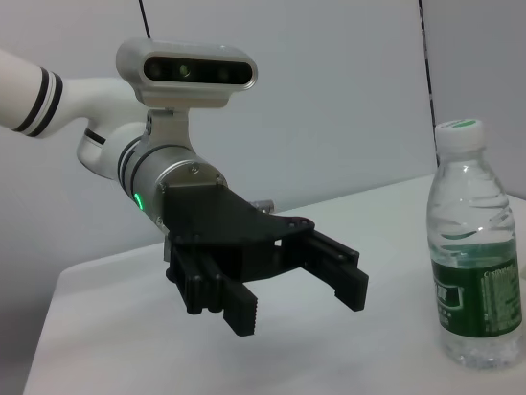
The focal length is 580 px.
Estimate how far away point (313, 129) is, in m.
0.887
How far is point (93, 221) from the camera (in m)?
0.829
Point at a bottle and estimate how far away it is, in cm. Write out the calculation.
Position in the image: (473, 270)
Edges: (461, 119), (483, 368)
Apparent span = √((483 − 461)² + (368 − 119)²) = 250 px
True span ≈ 17.9 cm
Distance = focal length × true span / apparent span = 580 × 17.9 / 250 = 41.5 cm
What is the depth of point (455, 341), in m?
0.427
